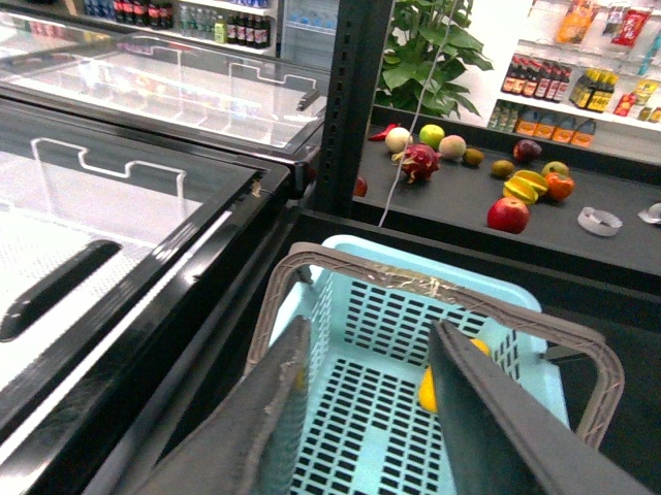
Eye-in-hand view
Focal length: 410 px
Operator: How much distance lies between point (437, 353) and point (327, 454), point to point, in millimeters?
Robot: 492
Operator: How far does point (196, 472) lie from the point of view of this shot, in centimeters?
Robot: 5.6
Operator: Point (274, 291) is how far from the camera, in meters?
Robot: 0.419
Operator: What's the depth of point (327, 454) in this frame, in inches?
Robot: 20.7
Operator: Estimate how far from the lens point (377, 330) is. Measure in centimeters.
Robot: 63.8
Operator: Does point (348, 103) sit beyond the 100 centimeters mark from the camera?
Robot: No.
